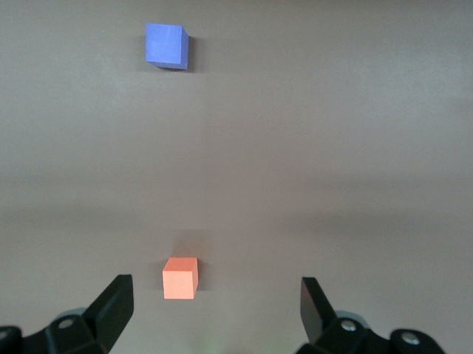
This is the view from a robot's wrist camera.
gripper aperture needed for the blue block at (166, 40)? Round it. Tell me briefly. The breadth of the blue block at (166, 40) is about 0.07 m.
